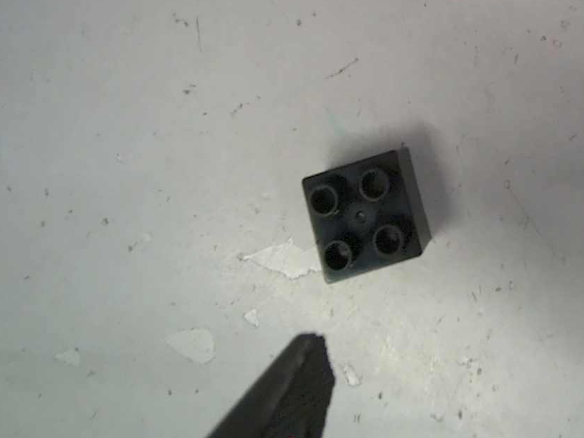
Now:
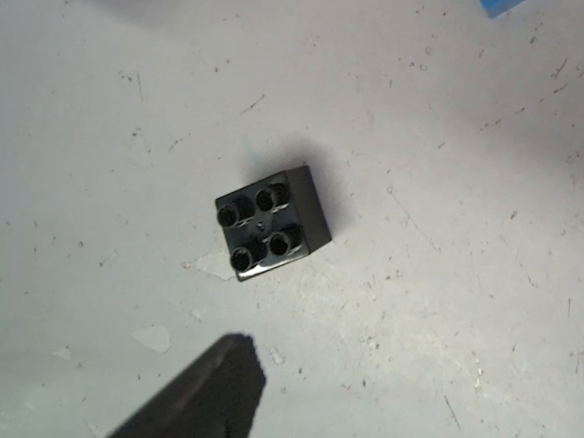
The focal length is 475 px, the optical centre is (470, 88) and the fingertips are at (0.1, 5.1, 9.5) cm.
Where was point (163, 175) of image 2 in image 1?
[221, 144]
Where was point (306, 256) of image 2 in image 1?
[412, 256]
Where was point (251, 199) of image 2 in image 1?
[353, 182]
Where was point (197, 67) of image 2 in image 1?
[275, 18]
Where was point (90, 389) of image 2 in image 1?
[103, 403]
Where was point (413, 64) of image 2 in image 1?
[545, 38]
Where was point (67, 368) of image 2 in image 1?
[74, 376]
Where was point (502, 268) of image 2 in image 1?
out of view
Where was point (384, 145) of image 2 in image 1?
[504, 131]
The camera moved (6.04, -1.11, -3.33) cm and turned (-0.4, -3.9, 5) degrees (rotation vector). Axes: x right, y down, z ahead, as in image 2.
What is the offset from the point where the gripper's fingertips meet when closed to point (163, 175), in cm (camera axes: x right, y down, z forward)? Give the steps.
In image 1: (221, 144)
Lens distortion: small
Without the rotation = (221, 144) rotated by (0.4, 3.9, -5) degrees = (266, 158)
Parallax in x = 266 - 163 = 103 px
Pixels from centre = 266 - 470 = -204 px
Depth = (focal length * move right - pixels from centre * move ahead) / parallax = (475 * 6.04 - (-204) * (-3.33)) / 103 = (2869 - 679.32) / 103 = 2189.68 / 103 = 21.3 cm
Right of the camera: about -13.8 cm
Down from the camera: about 3.6 cm
Offset = (right, down, depth) - fingertips = (-13.8, 3.6, 21.3) - (0.1, 5.1, 9.5) = (-13.9, -1.5, 11.8) cm
If I closed now, would that point be between the fingertips? no
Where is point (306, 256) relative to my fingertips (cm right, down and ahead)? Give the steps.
In image 1: (412, 256)
Lens distortion: small
Without the rotation = (412, 256) rotated by (0.4, 3.9, -5) degrees = (459, 254)
Parallax in x = 459 - 306 = 153 px
Pixels from centre = 459 - 470 = -11 px
Depth = (focal length * move right - pixels from centre * move ahead) / parallax = (475 * 6.04 - (-11) * (-3.33)) / 153 = (2869 - 36.63) / 153 = 2832.37 / 153 = 18.5 cm
Right of the camera: about -6.4 cm
Down from the camera: about 6.1 cm
Offset = (right, down, depth) - fingertips = (-6.4, 6.1, 18.5) - (0.1, 5.1, 9.5) = (-6.5, 1.0, 9.0) cm
If I closed now, would that point be between the fingertips? no
